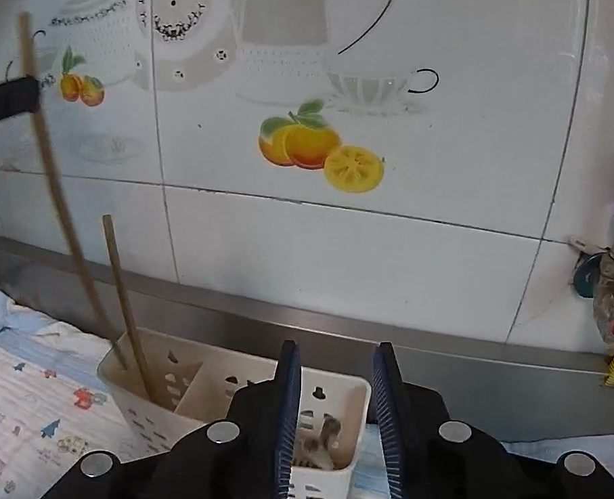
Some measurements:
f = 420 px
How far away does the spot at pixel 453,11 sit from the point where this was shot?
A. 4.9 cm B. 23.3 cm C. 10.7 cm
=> B
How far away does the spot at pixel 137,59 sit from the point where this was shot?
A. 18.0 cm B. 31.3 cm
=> B
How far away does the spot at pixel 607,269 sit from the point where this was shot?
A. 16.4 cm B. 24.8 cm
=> B
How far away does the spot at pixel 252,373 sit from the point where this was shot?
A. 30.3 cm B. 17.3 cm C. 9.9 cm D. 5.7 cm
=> A
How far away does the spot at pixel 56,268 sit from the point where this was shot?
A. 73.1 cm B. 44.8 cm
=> B
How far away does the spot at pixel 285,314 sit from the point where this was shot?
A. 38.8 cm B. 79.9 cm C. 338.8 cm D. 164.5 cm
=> A
